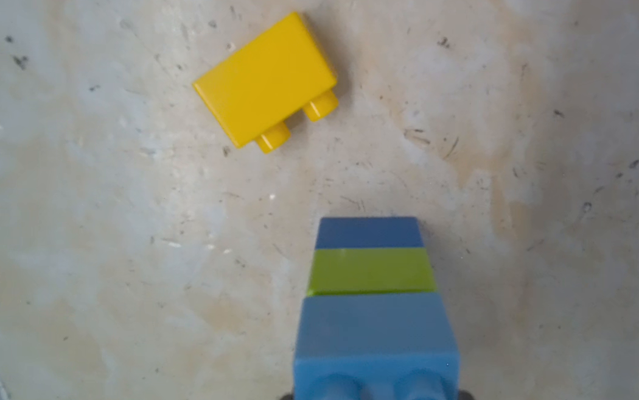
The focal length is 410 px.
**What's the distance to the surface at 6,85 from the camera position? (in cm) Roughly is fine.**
12

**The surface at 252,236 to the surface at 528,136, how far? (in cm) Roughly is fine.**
8

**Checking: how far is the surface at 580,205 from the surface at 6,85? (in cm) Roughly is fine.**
16

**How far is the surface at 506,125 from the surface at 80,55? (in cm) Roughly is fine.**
11

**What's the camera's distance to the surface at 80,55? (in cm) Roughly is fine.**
11

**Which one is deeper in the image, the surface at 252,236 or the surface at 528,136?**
surface at 252,236

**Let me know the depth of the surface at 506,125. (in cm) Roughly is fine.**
10

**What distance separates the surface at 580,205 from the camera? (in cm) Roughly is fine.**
11

